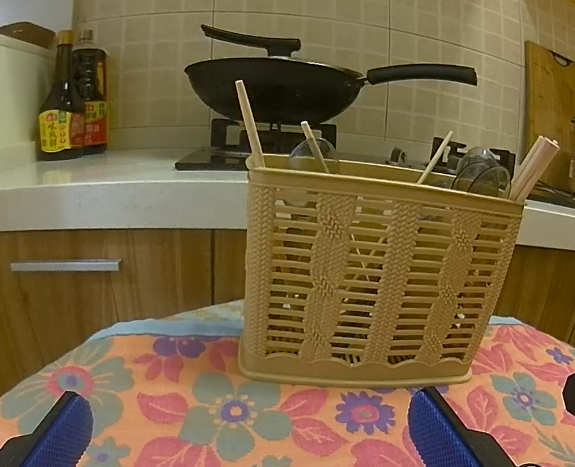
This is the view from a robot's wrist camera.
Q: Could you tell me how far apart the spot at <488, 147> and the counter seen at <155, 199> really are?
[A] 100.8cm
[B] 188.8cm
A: A
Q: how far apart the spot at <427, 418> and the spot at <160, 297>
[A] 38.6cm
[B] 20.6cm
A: A
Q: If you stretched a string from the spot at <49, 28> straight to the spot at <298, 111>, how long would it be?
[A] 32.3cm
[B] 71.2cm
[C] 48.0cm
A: B
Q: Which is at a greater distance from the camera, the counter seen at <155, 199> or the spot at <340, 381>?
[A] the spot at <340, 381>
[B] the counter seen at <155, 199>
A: B
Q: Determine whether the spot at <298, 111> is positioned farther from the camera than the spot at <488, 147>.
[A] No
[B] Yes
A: A
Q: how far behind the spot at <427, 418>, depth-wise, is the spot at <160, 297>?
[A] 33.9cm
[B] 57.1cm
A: A
